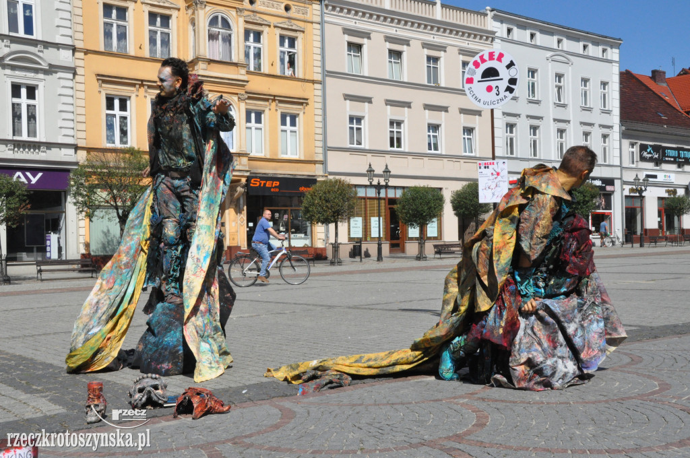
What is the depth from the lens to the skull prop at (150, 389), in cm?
496.9
